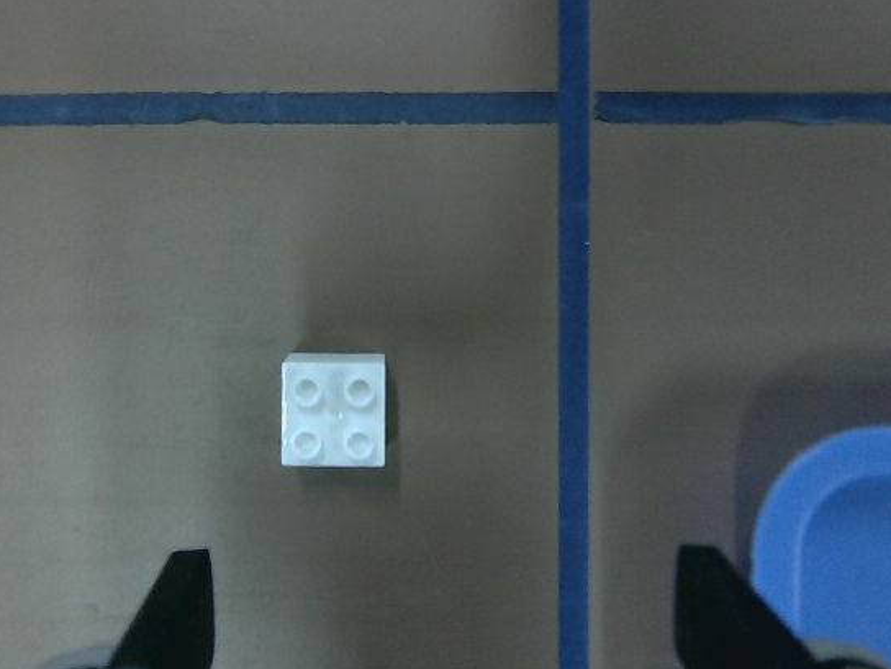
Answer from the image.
How big is the sideways gap from the hand to the block, and which way, in millimetres? A rough figure will do. Spell it out.
Left: thirty-one millimetres
How much approach distance remains between the fingertips and the block, in millimetres? A rough figure will do. Spell it out.
Eighty millimetres
